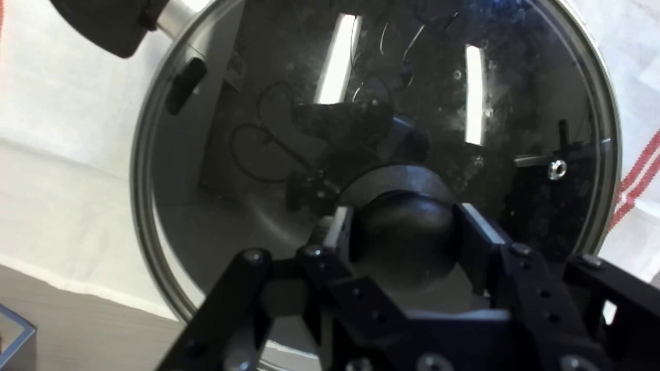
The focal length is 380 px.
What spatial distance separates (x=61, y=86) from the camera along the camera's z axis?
27.3 centimetres

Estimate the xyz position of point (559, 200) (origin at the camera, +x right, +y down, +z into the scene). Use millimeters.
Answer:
(121, 7, 201)

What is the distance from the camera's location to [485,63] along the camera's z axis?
0.186 metres

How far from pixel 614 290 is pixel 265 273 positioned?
101 millimetres

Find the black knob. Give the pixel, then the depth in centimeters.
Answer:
(407, 244), 15.1 centimeters

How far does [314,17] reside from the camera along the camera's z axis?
0.176 m

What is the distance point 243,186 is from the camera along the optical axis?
0.654 feet

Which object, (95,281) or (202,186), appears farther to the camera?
(95,281)

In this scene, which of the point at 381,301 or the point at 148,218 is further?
the point at 148,218

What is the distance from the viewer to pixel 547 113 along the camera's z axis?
0.630ft

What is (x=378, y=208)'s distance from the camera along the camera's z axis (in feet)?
0.500

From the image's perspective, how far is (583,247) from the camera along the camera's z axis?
205 mm

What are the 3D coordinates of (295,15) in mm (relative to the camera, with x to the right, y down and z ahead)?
(-17, -80, 176)

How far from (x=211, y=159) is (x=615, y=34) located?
293mm

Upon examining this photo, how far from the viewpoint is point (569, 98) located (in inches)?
7.48

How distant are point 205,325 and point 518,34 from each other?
0.186m

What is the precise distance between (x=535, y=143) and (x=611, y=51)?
0.149 meters

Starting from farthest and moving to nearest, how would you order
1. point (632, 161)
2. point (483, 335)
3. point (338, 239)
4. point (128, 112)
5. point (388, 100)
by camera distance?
1. point (632, 161)
2. point (128, 112)
3. point (388, 100)
4. point (338, 239)
5. point (483, 335)
